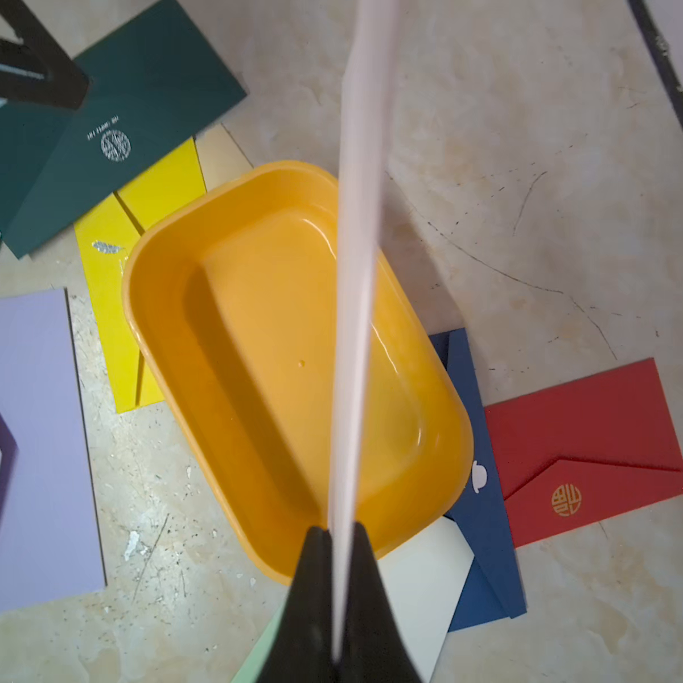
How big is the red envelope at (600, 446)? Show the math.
True size ≈ 15.9 cm
Endpoints: (499, 477), (672, 425)
Apparent size = √((672 − 499)² + (477 − 425)²) = 181 px
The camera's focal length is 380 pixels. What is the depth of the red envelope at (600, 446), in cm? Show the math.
Distance from the camera = focal length × true size ÷ apparent size = 380 × 15.9 ÷ 181 = 33.4 cm
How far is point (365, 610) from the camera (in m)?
0.066
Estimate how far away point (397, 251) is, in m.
0.325
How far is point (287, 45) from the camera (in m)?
0.330
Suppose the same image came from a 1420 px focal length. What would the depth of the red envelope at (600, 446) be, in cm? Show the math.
Distance from the camera = focal length × true size ÷ apparent size = 1420 × 15.9 ÷ 181 = 124.7 cm
